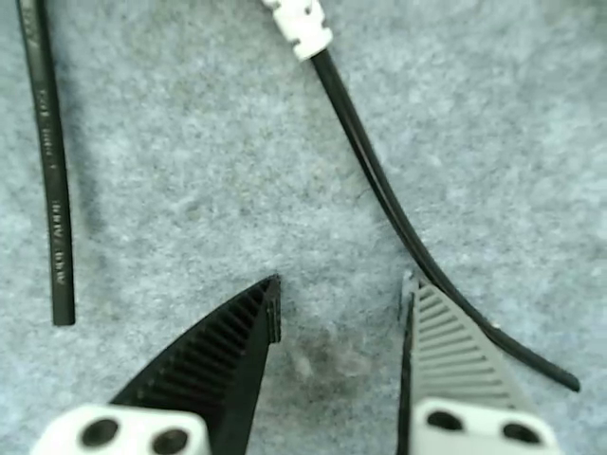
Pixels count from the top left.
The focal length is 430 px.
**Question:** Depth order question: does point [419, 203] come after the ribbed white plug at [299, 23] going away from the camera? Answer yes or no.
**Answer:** Yes.

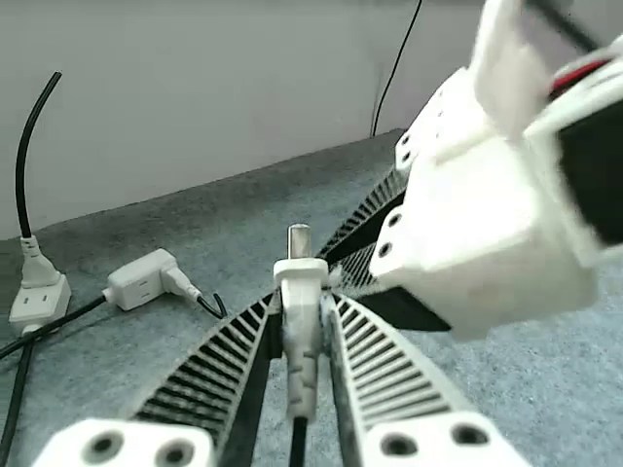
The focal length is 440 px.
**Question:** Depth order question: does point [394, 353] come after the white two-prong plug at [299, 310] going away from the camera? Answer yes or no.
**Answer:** No.

